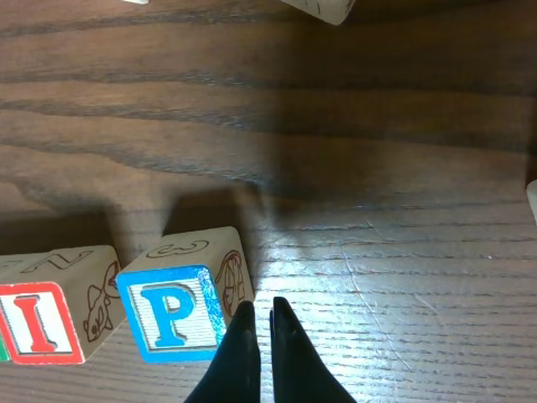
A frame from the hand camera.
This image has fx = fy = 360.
How wide is the cube near (x=184, y=284) where the fingers would close on it? about 3.9 cm
Quick one: depth of the cube near (x=184, y=284)? about 10.0 cm
